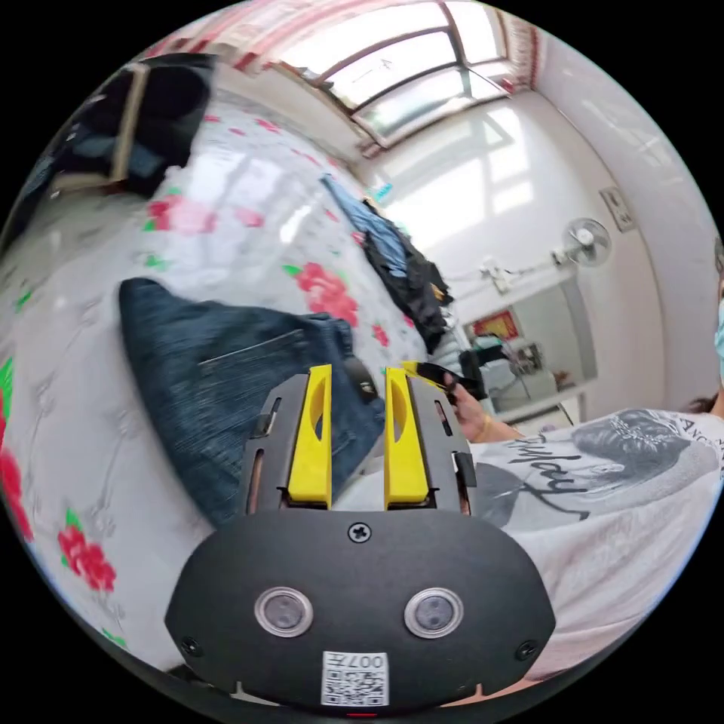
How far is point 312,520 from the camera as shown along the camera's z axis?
0.05 m

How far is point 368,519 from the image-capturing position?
4.9cm

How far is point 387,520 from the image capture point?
0.158 ft

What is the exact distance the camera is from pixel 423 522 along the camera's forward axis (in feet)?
0.15

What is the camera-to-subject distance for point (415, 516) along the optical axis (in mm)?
49
